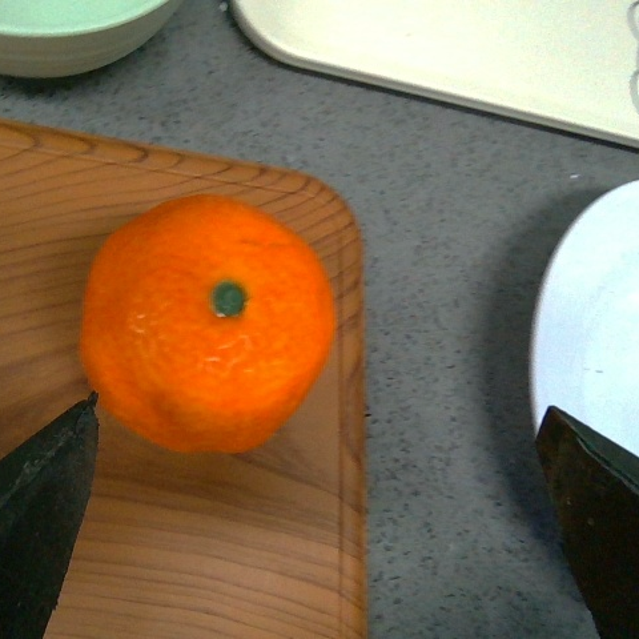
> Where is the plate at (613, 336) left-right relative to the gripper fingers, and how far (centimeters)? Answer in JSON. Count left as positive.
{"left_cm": -16.5}
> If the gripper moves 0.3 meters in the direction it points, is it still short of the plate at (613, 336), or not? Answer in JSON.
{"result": false}
